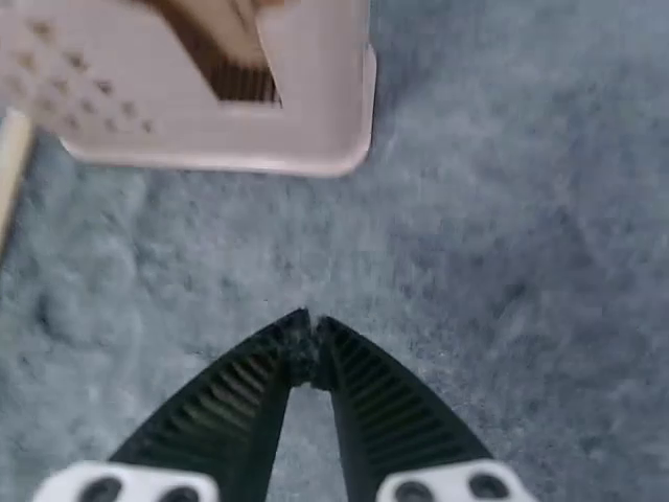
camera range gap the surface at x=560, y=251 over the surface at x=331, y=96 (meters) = 0.04
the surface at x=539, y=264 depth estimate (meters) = 0.19
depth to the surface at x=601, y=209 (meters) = 0.19
